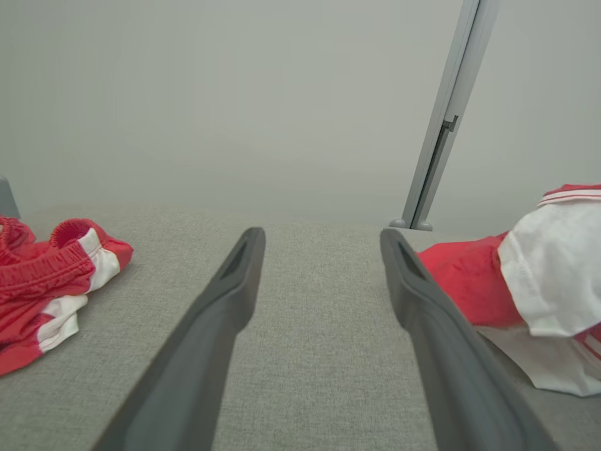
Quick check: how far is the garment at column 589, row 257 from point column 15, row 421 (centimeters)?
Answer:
36.7 centimeters
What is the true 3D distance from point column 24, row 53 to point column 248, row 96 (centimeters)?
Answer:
45.5 centimeters
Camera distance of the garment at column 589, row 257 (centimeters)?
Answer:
17.3 centimeters
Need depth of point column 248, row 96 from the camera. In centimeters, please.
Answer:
63.6 centimeters
